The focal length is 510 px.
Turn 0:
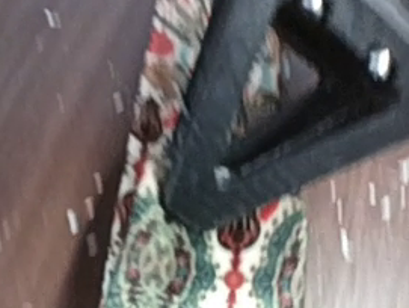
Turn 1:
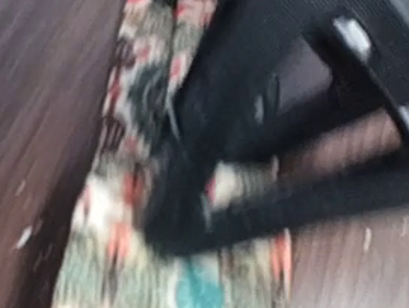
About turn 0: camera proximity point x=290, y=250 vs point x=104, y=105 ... Point x=290, y=250.
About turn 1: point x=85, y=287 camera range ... 0.106 m.
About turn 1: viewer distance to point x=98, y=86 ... 0.178 m.
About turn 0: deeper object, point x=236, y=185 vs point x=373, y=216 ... Point x=373, y=216.
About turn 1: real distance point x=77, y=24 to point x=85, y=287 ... 0.122 m.
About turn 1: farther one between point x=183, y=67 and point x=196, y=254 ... Point x=183, y=67.
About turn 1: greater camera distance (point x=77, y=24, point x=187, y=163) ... Point x=77, y=24.
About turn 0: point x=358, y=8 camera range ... 0.105 m.
